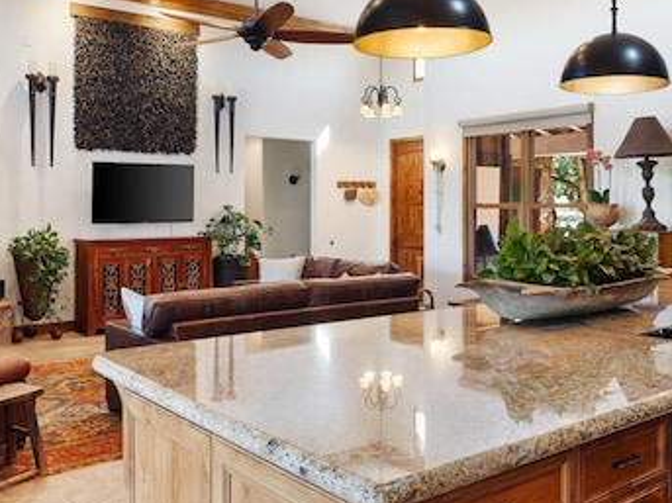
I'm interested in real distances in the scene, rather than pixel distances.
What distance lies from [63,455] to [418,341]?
252 centimetres

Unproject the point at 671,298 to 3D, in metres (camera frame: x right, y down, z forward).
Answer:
(1.67, 0.23, 3.28)

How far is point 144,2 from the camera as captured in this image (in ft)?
26.2

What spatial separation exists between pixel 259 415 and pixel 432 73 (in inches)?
277

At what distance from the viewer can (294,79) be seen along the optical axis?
9160 mm

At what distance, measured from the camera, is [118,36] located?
25.6 feet

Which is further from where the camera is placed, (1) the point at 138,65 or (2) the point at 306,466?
(1) the point at 138,65

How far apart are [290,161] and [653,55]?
28.1ft

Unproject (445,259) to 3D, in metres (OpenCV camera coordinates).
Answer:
(1.30, 0.09, 7.93)

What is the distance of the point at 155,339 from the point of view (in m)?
4.01

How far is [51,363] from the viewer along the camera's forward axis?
6.15m

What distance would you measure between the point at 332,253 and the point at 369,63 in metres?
2.82

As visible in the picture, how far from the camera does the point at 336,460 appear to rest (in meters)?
1.23

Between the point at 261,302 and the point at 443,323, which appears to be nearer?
the point at 443,323

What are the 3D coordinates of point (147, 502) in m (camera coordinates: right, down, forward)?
(-0.52, 0.69, 1.98)

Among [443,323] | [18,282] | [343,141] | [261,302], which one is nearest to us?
[443,323]

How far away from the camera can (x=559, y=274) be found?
8.20 ft

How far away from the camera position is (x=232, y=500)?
5.25ft

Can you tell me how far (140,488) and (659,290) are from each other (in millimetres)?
2796

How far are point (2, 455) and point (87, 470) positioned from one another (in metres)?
0.55

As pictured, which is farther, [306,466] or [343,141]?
[343,141]

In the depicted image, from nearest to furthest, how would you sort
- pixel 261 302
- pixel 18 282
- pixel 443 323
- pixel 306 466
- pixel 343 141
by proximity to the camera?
pixel 306 466 < pixel 443 323 < pixel 261 302 < pixel 18 282 < pixel 343 141

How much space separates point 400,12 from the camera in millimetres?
2088
